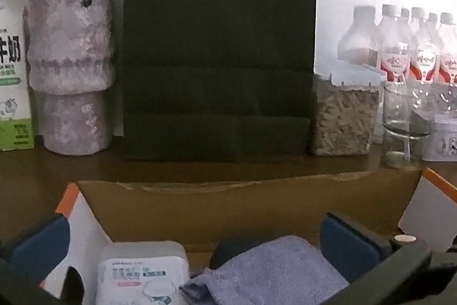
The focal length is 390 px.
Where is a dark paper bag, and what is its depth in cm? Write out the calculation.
Pixel: (220, 40)
Endpoints: (122, 38), (314, 42)
Size in the image = √((314 - 122)² + (42 - 38)²) = 192 px
Physical size ≈ 25.2 cm
Distance from the camera = focal length × physical size / size in the image = 390 × 25.2 / 192 = 51.2 cm
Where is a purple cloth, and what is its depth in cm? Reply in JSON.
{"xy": [272, 280], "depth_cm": 23.5}
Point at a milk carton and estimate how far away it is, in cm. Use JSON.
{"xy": [7, 77], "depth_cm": 53.3}
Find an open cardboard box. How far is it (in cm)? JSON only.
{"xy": [246, 204], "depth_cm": 33.1}
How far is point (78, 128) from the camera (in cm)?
54.6
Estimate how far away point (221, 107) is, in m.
0.525
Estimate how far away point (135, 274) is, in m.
0.246
